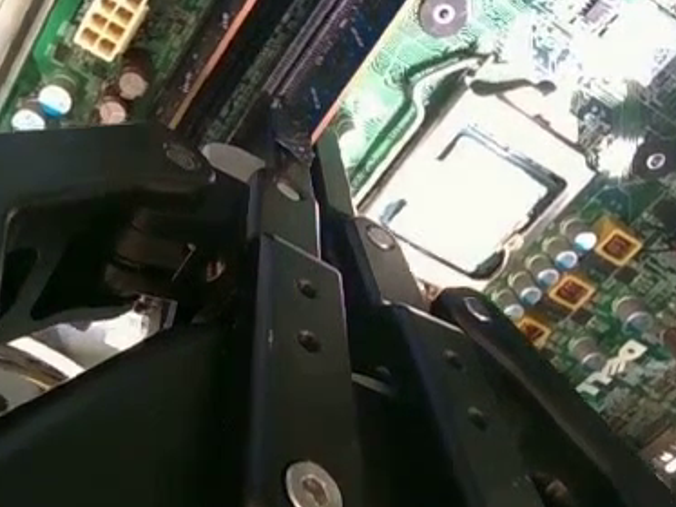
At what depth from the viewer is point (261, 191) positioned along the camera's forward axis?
11.9 centimetres

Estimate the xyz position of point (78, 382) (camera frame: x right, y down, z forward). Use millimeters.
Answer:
(-26, 13, 72)

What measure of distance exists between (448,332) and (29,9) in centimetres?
13.4

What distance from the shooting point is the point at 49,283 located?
9.7 centimetres

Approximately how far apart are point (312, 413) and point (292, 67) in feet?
0.34

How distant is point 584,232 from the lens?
20.8 centimetres

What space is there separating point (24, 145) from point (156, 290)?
0.03 metres

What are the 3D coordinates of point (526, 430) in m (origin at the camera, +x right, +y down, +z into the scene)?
(0.025, 0.024, 0.103)

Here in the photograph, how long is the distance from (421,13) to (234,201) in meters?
0.08

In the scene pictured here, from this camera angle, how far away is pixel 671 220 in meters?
0.21

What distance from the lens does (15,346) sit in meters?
0.22

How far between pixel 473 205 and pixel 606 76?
0.153 ft

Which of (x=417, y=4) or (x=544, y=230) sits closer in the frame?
(x=417, y=4)

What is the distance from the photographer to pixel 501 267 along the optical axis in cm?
21.2

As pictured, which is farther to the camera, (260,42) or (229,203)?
(260,42)

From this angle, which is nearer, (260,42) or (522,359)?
(522,359)

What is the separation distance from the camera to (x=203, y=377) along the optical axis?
0.08 meters

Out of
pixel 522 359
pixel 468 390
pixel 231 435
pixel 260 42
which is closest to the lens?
pixel 231 435

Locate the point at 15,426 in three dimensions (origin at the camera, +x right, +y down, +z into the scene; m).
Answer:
(-0.029, 0.016, 0.063)

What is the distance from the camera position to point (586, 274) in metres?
0.22

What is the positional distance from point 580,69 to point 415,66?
0.139ft

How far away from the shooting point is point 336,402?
0.08 m

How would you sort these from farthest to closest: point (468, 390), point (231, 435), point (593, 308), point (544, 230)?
point (593, 308)
point (544, 230)
point (468, 390)
point (231, 435)
